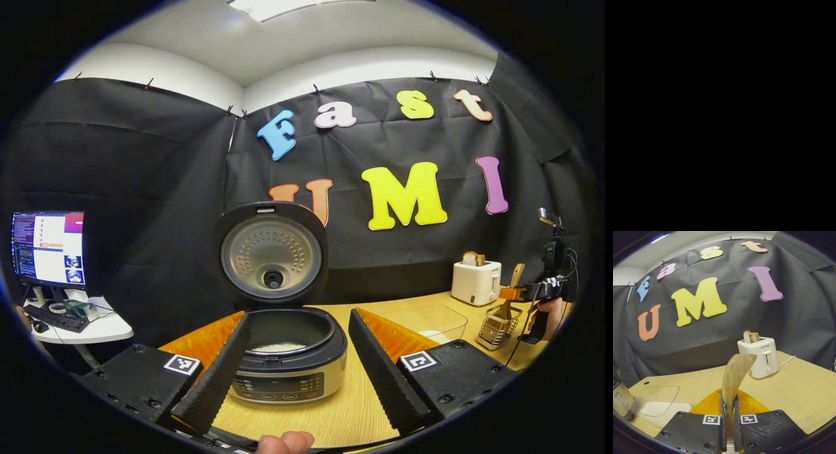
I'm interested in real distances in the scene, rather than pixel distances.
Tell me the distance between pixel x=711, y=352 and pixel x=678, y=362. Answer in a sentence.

The distance of pixel x=711, y=352 from pixel x=678, y=362 is about 270 millimeters.

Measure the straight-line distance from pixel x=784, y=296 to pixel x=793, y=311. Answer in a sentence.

The estimated distance from pixel x=793, y=311 to pixel x=784, y=296 is 124 millimeters.

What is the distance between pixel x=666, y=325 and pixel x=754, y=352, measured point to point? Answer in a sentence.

Pixel x=666, y=325 and pixel x=754, y=352 sit about 623 millimeters from each other.

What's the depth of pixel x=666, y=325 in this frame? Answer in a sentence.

Pixel x=666, y=325 lies at roughly 637 millimeters from the camera.

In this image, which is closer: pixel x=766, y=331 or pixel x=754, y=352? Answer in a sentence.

Comparing pixel x=766, y=331 with pixel x=754, y=352, the nearer to the camera is pixel x=754, y=352.

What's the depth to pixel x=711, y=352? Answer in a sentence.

Pixel x=711, y=352 is at a depth of 623 millimeters.

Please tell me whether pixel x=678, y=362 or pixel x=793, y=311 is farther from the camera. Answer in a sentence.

Looking at pixel x=678, y=362 and pixel x=793, y=311, the one further back is pixel x=678, y=362.

